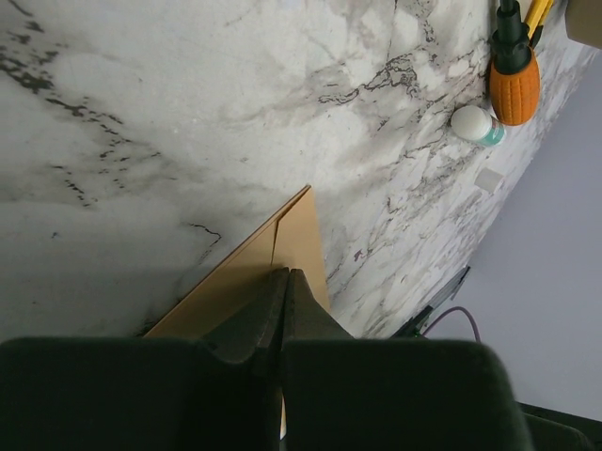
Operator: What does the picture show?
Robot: A dark gripper is over a marble-patterned surface with a tan, flat-sided object at its tips and a few small items near the upper right.
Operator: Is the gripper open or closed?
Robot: The gripper looks closed or nearly closed, with its dark fingers close together.
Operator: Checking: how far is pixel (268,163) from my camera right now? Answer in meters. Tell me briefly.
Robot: Roughly 0.109 meters from the viewpoint.
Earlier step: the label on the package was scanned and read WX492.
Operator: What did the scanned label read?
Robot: The scanned label read WX492.
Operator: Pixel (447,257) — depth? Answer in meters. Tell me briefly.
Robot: Pixel (447,257) sits about 0.501 meters away.
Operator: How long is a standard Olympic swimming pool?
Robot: 50 metres
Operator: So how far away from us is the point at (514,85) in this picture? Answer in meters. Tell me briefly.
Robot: The depth is 0.205 meters.
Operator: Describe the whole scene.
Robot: A white surface with grey marble-like veining fills most of the view, with a plain greyish area beyond its edge on the right. A tan, flat-sided object sits by the dark gripper at the bottom. Near the upper right are an orange and black item, something yellow, and a small container with a white top.
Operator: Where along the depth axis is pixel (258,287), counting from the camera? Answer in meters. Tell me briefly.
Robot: It's about 0.144 meters away.
